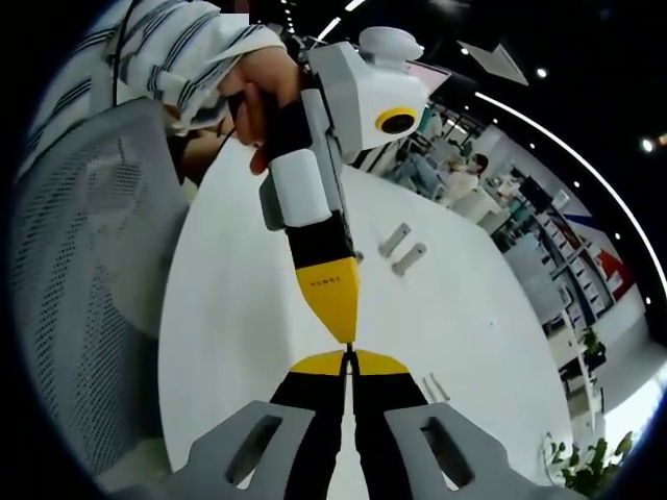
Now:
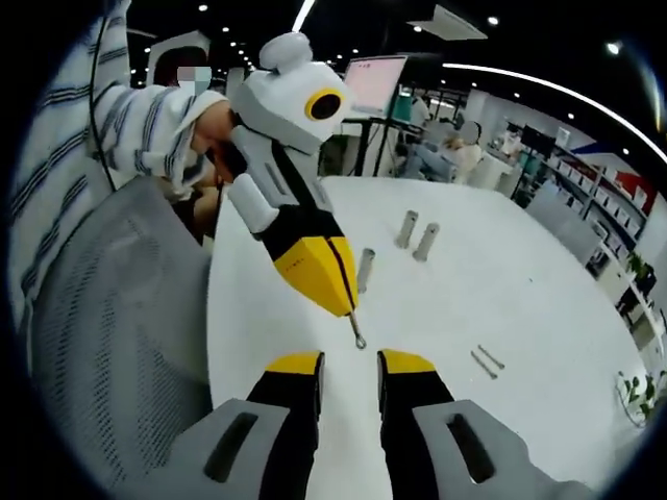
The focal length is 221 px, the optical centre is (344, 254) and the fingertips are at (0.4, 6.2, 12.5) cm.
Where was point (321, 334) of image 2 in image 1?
[290, 327]
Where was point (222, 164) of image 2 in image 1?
[251, 118]
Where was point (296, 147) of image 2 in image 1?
[340, 141]
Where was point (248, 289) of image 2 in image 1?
[221, 253]
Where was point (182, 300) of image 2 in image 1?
[148, 243]
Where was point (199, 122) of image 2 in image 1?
[247, 59]
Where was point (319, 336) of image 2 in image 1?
[292, 330]
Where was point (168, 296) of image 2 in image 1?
[133, 236]
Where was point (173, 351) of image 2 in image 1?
[125, 296]
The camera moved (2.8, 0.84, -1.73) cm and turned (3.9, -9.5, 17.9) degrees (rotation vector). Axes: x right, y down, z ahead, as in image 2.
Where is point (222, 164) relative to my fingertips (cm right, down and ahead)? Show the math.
Same point in image 1: (251, 118)
Lens distortion: too large to triangulate
Depth ≈ 15.1 cm
Right of the camera ≈ -10.0 cm
Down from the camera ≈ -7.5 cm
Offset = (right, down, depth) - fingertips = (-10.0, -7.5, 15.1) - (0.4, 6.2, 12.5) = (-10.4, -13.7, 2.6) cm
Between the fingers? no
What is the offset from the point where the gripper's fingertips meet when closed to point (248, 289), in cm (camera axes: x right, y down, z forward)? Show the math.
Same point in image 1: (221, 253)
Lens distortion: too large to triangulate
Depth ≈ 25.9 cm
Right of the camera ≈ -12.1 cm
Down from the camera ≈ 4.3 cm
Offset = (right, down, depth) - fingertips = (-12.1, 4.3, 25.9) - (0.4, 6.2, 12.5) = (-12.5, -1.9, 13.4) cm
Between the fingers? no
